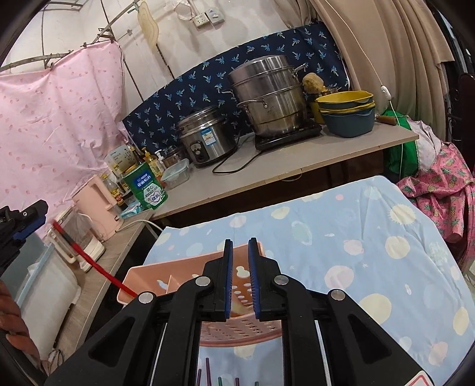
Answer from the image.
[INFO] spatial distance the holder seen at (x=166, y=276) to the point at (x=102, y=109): 45.8 inches
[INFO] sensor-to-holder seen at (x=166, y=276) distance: 8.3 inches
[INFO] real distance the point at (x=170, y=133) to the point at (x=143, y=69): 21.5 inches
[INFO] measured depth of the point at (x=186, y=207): 24.6 inches
